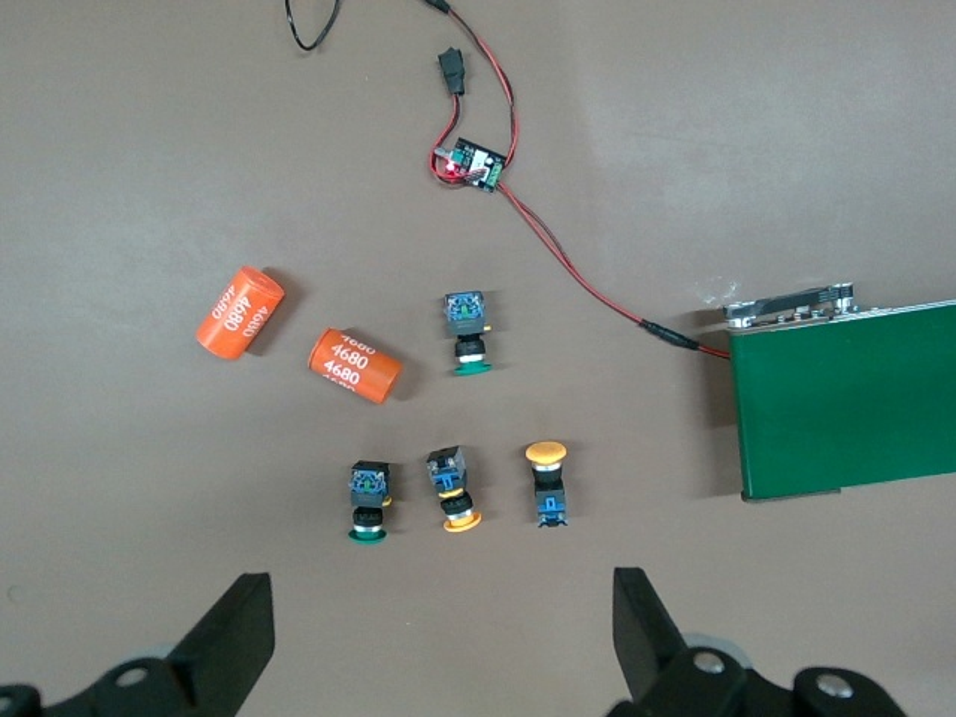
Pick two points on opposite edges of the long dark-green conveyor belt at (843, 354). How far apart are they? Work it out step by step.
Physical size ≈ 17.8 cm
Endpoints: (837, 284), (856, 485)
Size in pixels = √((856 - 837)² + (485 - 284)²) = 202 px
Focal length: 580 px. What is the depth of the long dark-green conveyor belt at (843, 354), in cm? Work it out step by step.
Depth = focal length × physical size / size in pixels = 580 × 17.8 / 202 = 51.1 cm
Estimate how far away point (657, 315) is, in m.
0.561
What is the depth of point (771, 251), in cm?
54.6
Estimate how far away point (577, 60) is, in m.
0.527
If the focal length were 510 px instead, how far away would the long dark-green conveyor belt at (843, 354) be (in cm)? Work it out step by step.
Depth = focal length × physical size / size in pixels = 510 × 17.8 / 202 = 44.9 cm
